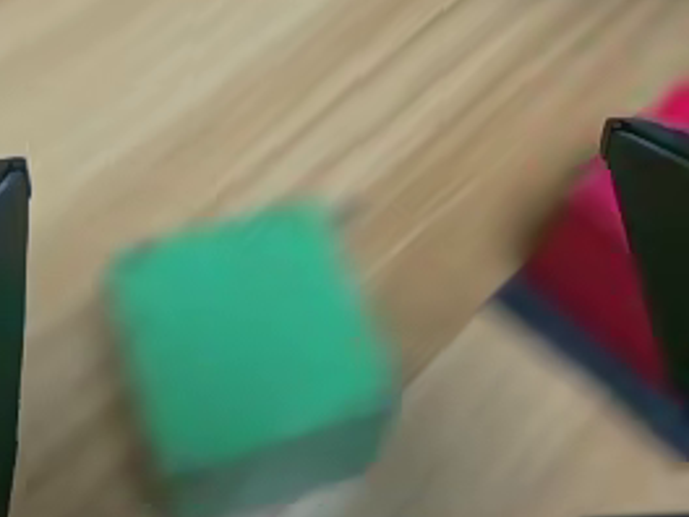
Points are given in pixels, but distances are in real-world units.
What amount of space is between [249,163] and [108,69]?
0.136 feet

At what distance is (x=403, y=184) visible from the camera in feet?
0.77

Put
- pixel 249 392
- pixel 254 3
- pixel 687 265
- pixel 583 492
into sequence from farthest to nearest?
pixel 254 3 → pixel 583 492 → pixel 249 392 → pixel 687 265

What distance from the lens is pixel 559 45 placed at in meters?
0.26

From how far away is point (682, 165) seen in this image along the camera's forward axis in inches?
4.45

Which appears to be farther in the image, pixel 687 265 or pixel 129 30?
pixel 129 30

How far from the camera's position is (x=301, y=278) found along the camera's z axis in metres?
0.17

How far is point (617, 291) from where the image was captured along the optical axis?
0.21 m

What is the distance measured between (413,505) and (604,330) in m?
0.05

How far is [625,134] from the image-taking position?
12.5 cm

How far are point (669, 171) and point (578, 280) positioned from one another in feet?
0.34

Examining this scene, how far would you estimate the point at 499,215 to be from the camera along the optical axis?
0.768 feet

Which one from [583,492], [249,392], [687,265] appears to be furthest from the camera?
[583,492]

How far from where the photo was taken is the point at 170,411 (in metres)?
0.16

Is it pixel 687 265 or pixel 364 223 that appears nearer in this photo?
pixel 687 265

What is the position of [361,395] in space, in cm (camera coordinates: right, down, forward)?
(0.2, 2.1, 16.7)

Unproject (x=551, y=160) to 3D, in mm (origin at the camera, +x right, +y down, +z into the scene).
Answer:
(47, -23, 244)

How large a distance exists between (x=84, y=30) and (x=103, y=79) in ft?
0.05

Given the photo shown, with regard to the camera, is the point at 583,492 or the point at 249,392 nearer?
the point at 249,392

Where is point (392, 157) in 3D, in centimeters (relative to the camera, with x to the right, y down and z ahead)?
(1.1, -2.3, 23.7)

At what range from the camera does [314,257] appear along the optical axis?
17.6 cm

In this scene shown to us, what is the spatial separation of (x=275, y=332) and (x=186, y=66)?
9.5 cm
